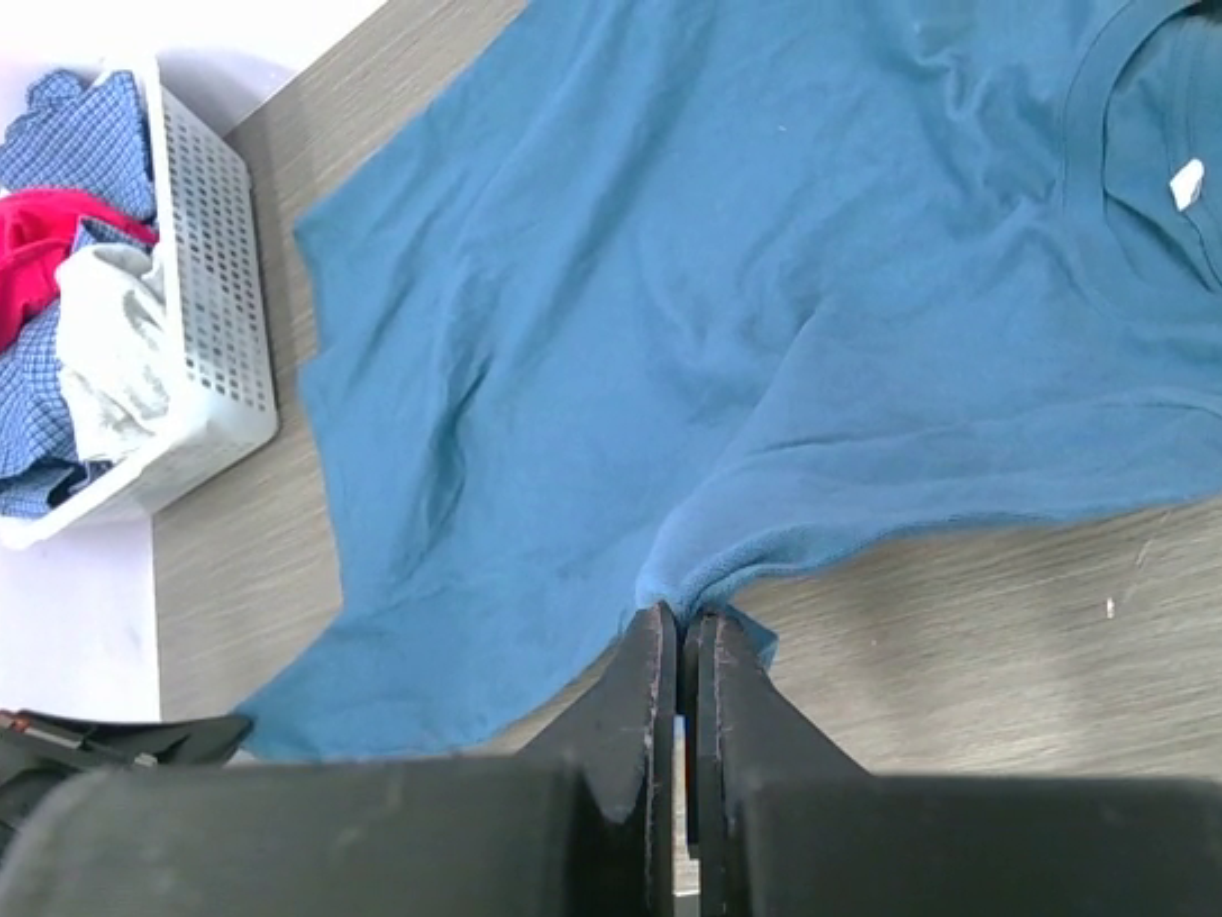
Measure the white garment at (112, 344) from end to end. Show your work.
Actual size ~ 15.0 cm
Edges: (106, 245), (120, 460)
Size in pixels = sqrt((120 - 106)**2 + (460 - 245)**2) = 215 px
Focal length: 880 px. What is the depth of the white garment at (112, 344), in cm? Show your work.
Distance = focal length * actual size / size in pixels = 880 * 15.0 / 215 = 61.4 cm
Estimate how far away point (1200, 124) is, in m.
0.373
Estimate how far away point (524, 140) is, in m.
0.574
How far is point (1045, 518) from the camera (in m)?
0.350
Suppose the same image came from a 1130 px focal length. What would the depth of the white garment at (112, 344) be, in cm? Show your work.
Distance = focal length * actual size / size in pixels = 1130 * 15.0 / 215 = 78.8 cm
